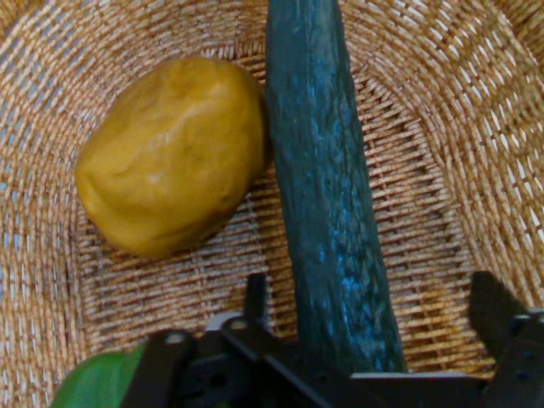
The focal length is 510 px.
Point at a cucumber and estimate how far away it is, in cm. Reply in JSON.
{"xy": [346, 318], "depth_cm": 17.6}
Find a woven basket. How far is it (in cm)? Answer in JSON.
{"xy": [448, 71], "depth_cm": 23.5}
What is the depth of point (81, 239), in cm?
24.1
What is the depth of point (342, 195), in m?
0.182
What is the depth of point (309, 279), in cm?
18.4
